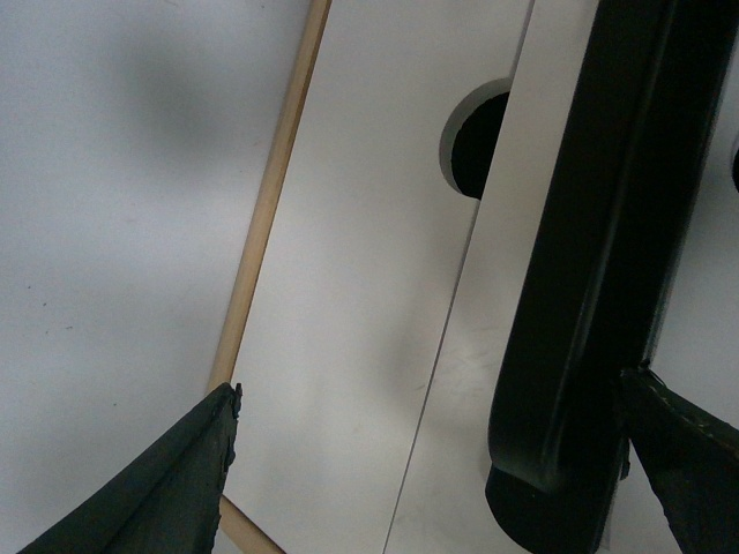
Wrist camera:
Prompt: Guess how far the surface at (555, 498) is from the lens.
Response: ~97 millimetres

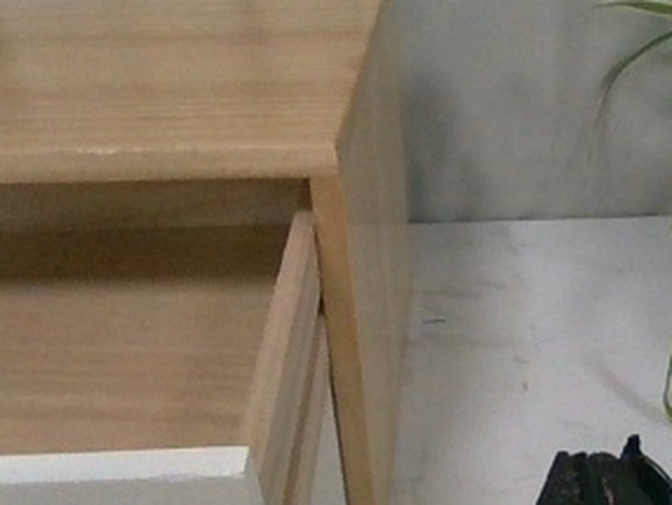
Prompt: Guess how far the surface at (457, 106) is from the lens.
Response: ~637 millimetres

